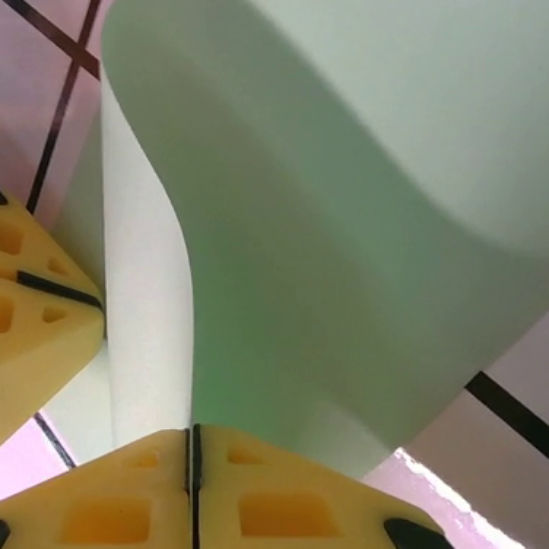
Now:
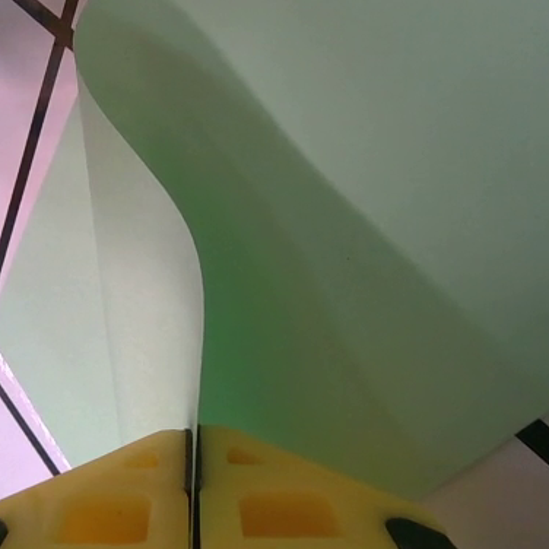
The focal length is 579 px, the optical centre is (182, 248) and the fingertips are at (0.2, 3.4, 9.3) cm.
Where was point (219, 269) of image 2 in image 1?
[211, 264]
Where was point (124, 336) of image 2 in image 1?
[128, 331]
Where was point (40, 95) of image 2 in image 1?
[54, 118]
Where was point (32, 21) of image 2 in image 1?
[49, 44]
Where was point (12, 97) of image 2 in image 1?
[24, 125]
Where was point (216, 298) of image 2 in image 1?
[208, 291]
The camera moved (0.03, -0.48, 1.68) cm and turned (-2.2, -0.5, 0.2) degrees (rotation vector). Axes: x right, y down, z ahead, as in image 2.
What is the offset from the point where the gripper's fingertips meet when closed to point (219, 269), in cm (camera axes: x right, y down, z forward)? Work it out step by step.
Same point in image 1: (211, 264)
Lens distortion: small
With the camera's turn undone = (211, 264) rotated by (2.2, 0.5, -0.2) degrees = (216, 242)
Shift in y = 242 − 269 = -27 px
Pixels from centre = 242 − 248 = -6 px
Depth = (focal length × move down − pixels from centre × move ahead) / shift = (579 × (-0.48) − (-6) × 1.68) / (-27) = (-277.92 − (-10.08)) / (-27) = -267.84 / (-27) = 9.9 cm
Right of the camera = (x − centre x) × depth / focal length = (219 − 182) × 9.9 / 579 = 0.6 cm
Down from the camera = (y − centre y) × depth / focal length = (269 − 248) × 9.9 / 579 = 0.4 cm
From the fingertips = (right, down, depth) − fingertips = (0.6, 0.4, 9.9) − (0.2, 3.4, 9.3) = (0.4, -3.0, 0.6) cm
Between the fingers? no
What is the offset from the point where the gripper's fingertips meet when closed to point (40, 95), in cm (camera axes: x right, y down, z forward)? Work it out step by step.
Same point in image 1: (54, 118)
Lens distortion: small
With the camera's turn undone = (54, 118) rotated by (2.2, 0.5, -0.2) degrees = (58, 95)
Shift in x = 58 − 40 = 18 px
Pixels from centre = 58 − 182 = -124 px
Depth = (focal length × move right − pixels from centre × move ahead) / shift = (579 × 0.03 − (-124) × 1.68) / 18 = (17.37 − (-208.32)) / 18 = 225.69 / 18 = 12.5 cm
Right of the camera = (x − centre x) × depth / focal length = (40 − 182) × 12.5 / 579 = -3.1 cm
Down from the camera = (y − centre y) × depth / focal length = (95 − 248) × 12.5 / 579 = -3.3 cm
From the fingertips = (right, down, depth) − fingertips = (-3.1, -3.3, 12.5) − (0.2, 3.4, 9.3) = (-3.3, -6.7, 3.2) cm
Between the fingers? no
